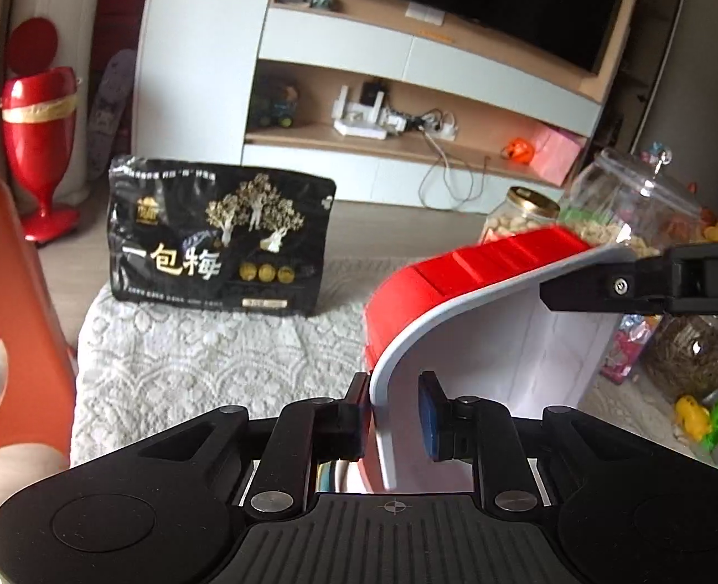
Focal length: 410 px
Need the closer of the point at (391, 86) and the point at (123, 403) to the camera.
The point at (123, 403)

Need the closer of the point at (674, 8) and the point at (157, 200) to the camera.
The point at (157, 200)

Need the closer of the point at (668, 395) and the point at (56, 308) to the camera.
The point at (668, 395)

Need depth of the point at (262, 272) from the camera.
42.5cm

